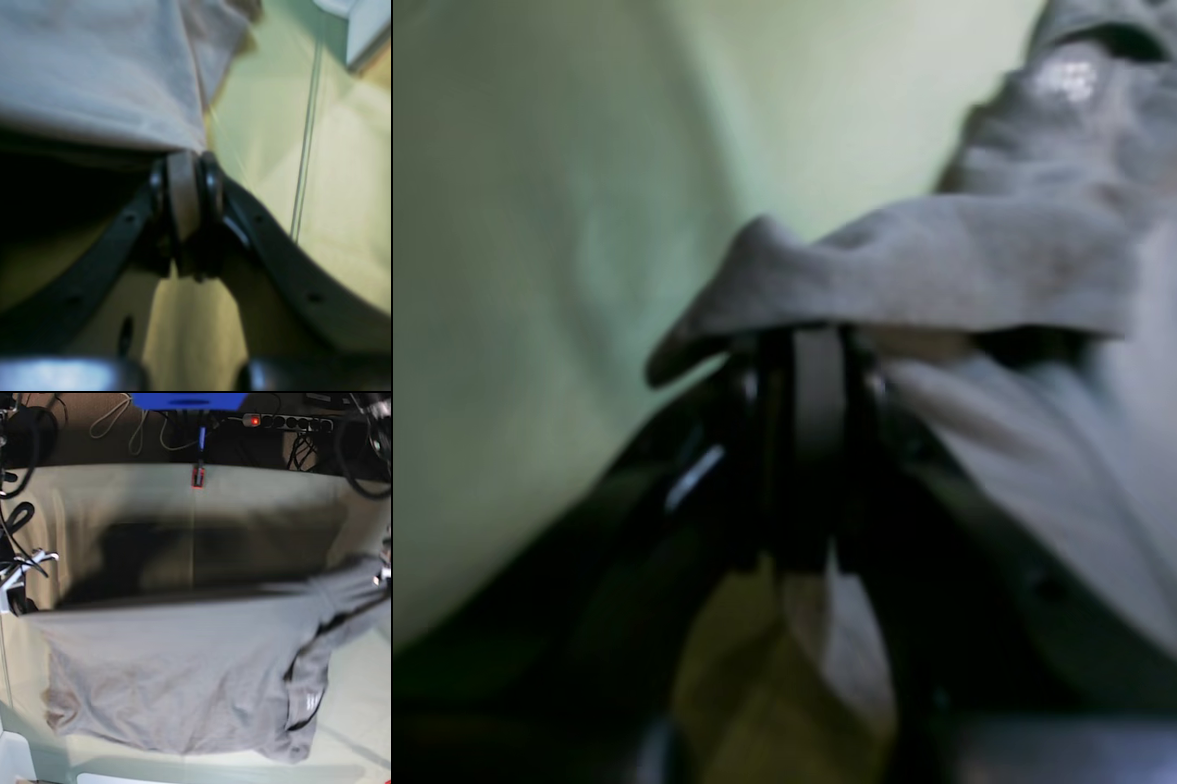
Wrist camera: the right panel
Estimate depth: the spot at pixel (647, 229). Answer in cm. That's 24.5 cm.
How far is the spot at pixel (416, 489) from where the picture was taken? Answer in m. Somewhere near 0.195 m.
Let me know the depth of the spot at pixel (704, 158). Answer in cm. About 26.2 cm.
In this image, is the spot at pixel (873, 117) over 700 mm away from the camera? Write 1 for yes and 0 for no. 0
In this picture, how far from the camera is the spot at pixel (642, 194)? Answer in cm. That's 24.7 cm.
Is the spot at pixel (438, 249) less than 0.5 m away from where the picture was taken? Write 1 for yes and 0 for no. 1
